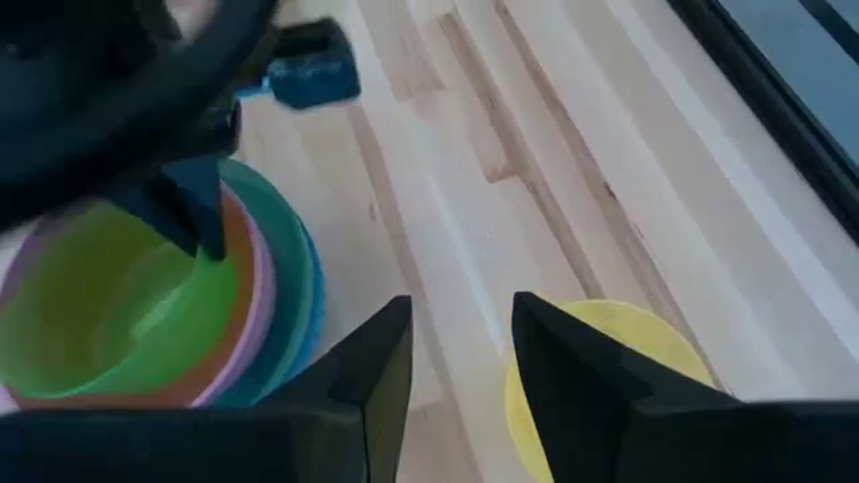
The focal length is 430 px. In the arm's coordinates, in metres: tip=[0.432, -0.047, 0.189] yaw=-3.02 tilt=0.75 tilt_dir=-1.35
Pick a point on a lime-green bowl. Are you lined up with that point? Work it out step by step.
Lime-green bowl: pixel (114, 314)
Spot straight below the gripper: (473, 380)
Error right in the picture: about -0.203 m
Error up in the picture: about 0.030 m
Picture right, in the arm's axes = (cos(yaw), sin(yaw)) = (cos(-3.02), sin(-3.02)) = (-0.993, -0.121)
Picture up, in the arm's axes = (-sin(yaw), cos(yaw)) = (0.121, -0.993)
Move = error right * picture right + error up * picture up = -0.203 * (-0.993, -0.121) + 0.030 * (0.121, -0.993) = (0.205, -0.005) m
Goal = tip + move = (0.432, -0.047) + (0.205, -0.005) = (0.637, -0.052) m
Length of the move = sqrt(0.205^2 + (-0.005)^2) = 0.205 m
Lined up (within 0.02 m)? 0.205 >= 0.02, so no
